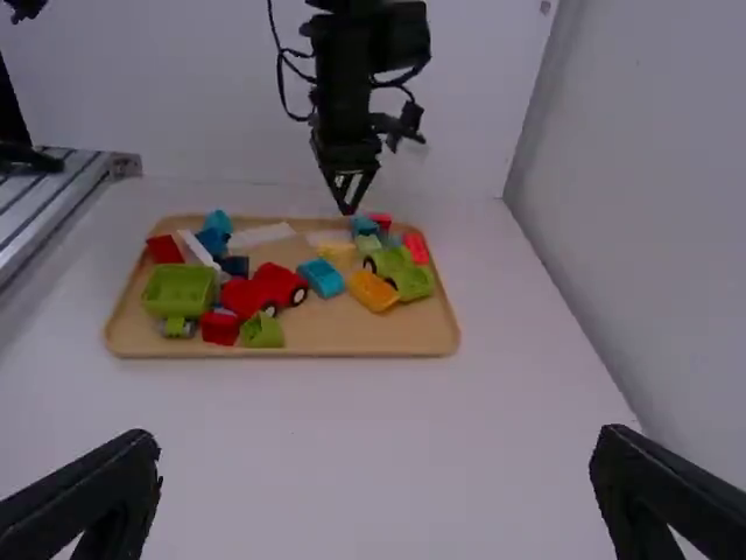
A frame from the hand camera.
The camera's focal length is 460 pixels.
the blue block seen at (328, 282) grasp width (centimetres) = 3.6
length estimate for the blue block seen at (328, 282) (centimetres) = 5.8
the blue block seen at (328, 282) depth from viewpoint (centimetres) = 55.2
